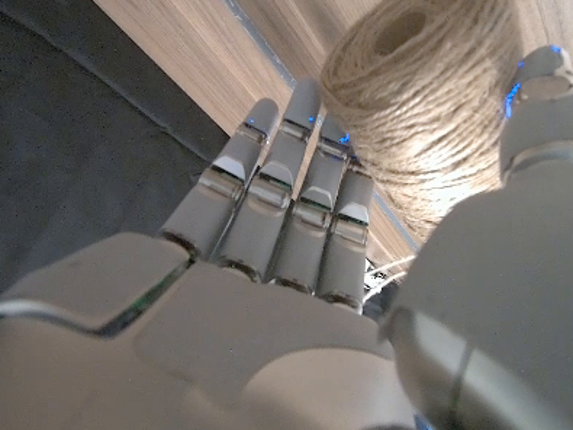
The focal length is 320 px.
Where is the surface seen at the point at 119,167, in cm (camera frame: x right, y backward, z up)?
(-27.0, -54.9, 7.2)

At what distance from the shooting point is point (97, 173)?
53.2 centimetres

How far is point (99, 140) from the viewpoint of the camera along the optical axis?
53.0 centimetres

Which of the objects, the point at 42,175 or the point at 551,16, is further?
the point at 42,175

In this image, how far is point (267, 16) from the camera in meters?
0.36

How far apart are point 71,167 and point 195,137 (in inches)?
7.83

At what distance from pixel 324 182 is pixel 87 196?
51.1cm

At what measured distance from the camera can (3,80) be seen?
18.27 inches

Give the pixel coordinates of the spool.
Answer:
[425,69]

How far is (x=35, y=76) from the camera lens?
0.48 metres

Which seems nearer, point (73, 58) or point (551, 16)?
point (551, 16)

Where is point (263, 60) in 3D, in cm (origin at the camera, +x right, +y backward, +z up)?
(-2.9, -42.5, 18.8)

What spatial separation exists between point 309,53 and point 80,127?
37.1 cm

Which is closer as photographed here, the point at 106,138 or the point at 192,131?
the point at 106,138

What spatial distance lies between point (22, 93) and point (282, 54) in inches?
14.59

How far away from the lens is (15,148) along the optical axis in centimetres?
47.5

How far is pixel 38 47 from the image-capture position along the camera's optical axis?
481 millimetres

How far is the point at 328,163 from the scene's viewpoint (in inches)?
5.30
